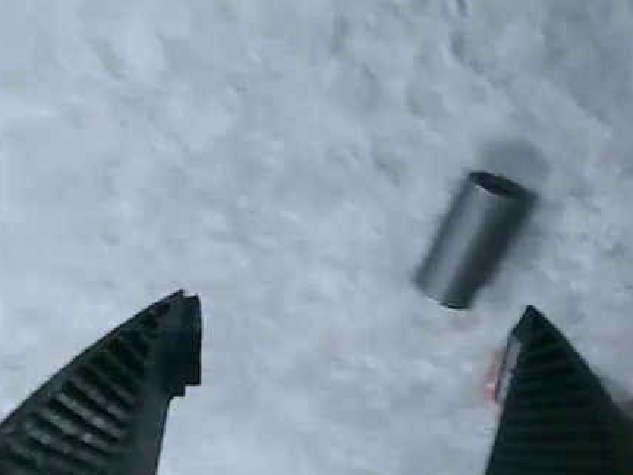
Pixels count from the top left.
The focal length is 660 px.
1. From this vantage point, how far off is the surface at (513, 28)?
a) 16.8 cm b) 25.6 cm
a
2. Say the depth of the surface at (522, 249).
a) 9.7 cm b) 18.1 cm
b
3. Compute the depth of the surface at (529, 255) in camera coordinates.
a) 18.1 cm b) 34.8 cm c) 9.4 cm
a
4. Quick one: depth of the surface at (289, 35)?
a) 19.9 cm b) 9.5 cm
a
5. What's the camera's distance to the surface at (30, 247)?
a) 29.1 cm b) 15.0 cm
a
